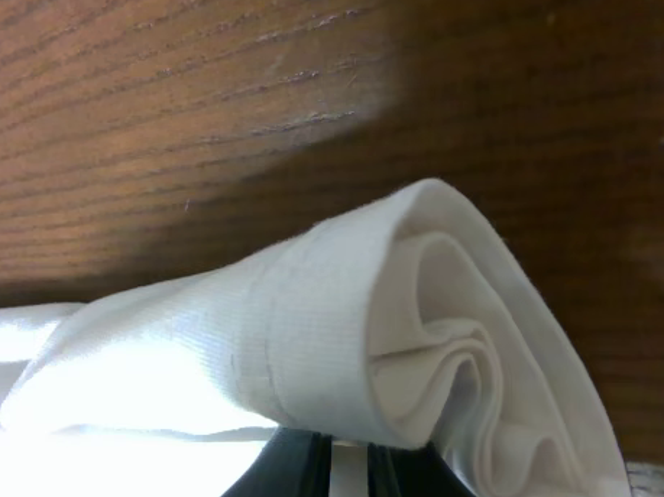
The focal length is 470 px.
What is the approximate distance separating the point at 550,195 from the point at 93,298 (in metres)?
0.108

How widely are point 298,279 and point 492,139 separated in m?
0.034

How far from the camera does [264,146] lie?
0.080 meters

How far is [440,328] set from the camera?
0.065m

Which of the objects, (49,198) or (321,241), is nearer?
(321,241)

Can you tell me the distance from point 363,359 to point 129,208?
66 millimetres

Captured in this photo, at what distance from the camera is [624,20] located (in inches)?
2.07

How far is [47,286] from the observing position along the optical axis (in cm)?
12.6

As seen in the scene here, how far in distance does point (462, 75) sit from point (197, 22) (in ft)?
0.137

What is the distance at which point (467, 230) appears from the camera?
0.214ft

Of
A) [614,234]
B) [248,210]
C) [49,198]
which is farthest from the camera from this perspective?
[49,198]

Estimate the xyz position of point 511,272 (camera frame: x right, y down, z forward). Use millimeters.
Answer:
(26, 3, 68)

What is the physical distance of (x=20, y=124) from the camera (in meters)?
0.100

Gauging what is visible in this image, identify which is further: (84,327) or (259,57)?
(84,327)

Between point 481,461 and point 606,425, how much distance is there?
0.024 metres

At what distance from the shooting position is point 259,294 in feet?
0.235

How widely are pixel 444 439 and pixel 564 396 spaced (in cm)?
2.1

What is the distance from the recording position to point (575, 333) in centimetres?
7.4

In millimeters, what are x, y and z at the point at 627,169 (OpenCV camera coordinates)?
(39, -10, 60)

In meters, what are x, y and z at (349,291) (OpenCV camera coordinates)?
(0.002, 0.005, 0.059)

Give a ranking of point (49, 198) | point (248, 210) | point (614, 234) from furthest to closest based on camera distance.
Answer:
point (49, 198), point (248, 210), point (614, 234)

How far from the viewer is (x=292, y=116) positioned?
0.075 m
